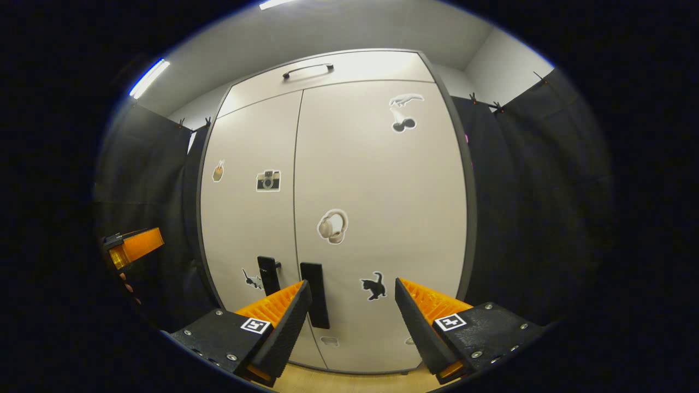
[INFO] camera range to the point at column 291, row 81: 28.8 cm
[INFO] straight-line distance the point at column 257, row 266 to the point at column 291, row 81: 44.7 cm
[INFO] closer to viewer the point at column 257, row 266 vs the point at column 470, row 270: the point at column 470, row 270
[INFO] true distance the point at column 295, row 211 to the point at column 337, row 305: 19.3 cm
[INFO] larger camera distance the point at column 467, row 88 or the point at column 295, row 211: the point at column 467, row 88
